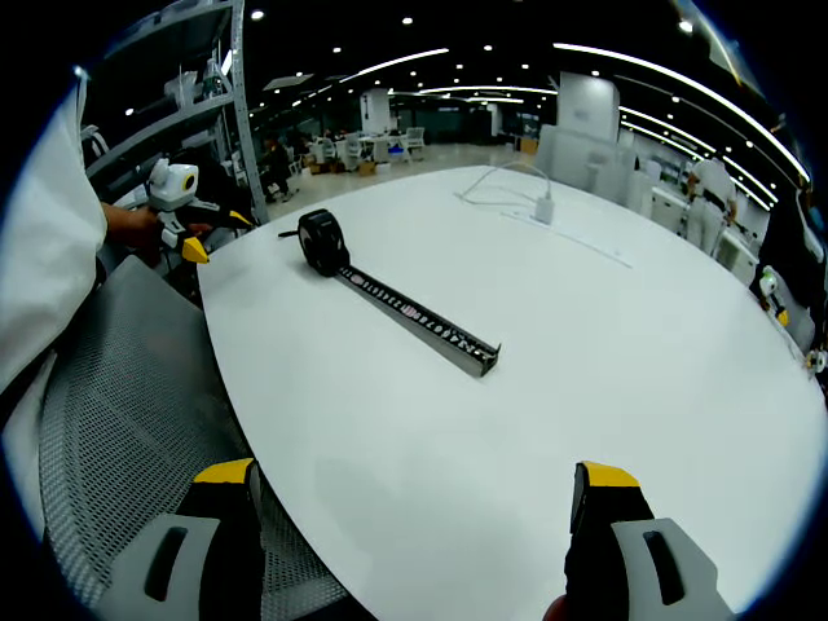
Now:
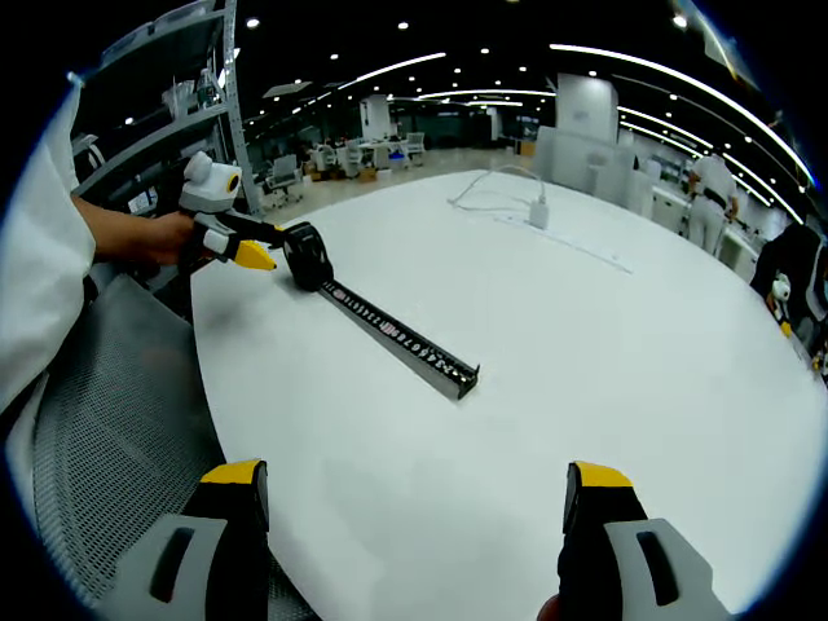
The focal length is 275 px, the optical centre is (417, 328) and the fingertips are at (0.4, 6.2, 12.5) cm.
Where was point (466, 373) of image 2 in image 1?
[488, 352]
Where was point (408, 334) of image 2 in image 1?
[430, 316]
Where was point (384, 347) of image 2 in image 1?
[406, 328]
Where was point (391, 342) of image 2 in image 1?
[413, 324]
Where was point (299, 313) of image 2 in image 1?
[316, 297]
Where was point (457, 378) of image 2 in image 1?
[479, 357]
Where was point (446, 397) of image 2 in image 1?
[469, 375]
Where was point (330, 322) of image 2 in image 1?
[348, 306]
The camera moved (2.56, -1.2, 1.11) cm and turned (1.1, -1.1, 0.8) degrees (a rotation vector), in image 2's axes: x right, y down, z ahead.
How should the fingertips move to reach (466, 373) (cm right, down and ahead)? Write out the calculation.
In image 1: (488, 352)
Lens distortion: small
With the camera's turn undone = (488, 352) rotated by (-1.1, 1.1, -0.8) degrees = (494, 356)
Disparity in x = 494 - 466 = 28 px
Pixels from centre = 494 - 417 = 77 px
Depth = (focal length · move right - pixels from centre · move ahead) / disparity = (275 · 2.56 - 77 · 1.11) / 28 = (704 - 85.47) / 28 = 618.53 / 28 = 22.1 cm
Right of the camera ≈ 4.1 cm
Down from the camera ≈ 3.7 cm
From the fingertips = (right, down, depth) - fingertips = (4.1, 3.7, 22.1) - (0.4, 6.2, 12.5) = (3.7, -2.5, 9.6) cm
Between the fingers? no
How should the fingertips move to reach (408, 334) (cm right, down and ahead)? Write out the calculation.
In image 1: (430, 316)
Lens distortion: small
With the camera's turn undone = (430, 316) rotated by (-1.1, 1.1, -0.8) degrees = (435, 321)
Disparity in x = 435 - 408 = 27 px
Pixels from centre = 435 - 417 = 18 px
Depth = (focal length · move right - pixels from centre · move ahead) / disparity = (275 · 2.56 - 18 · 1.11) / 27 = (704 - 19.98) / 27 = 684.02 / 27 = 25.3 cm
Right of the camera = (x - centre x) · depth / focal length = (408 - 417) · 25.3 / 275 = -0.8 cm
Down from the camera = (y - centre y) · depth / focal length = (334 - 328) · 25.3 / 275 = 0.6 cm
From the fingertips = (right, down, depth) - fingertips = (-0.8, 0.6, 25.3) - (0.4, 6.2, 12.5) = (-1.2, -5.6, 12.8) cm
Between the fingers? no
